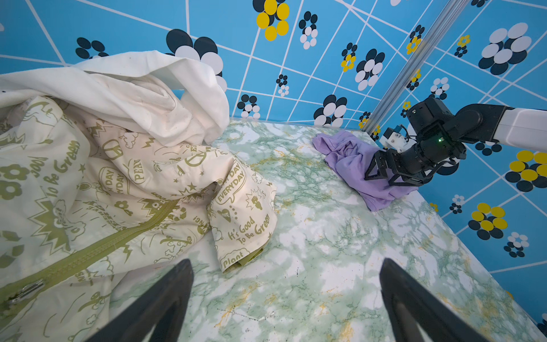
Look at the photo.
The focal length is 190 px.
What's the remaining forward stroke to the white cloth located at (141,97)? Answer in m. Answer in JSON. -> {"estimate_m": 0.220}
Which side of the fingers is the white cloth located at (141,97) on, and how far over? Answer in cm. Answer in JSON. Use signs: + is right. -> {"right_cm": -19.3}
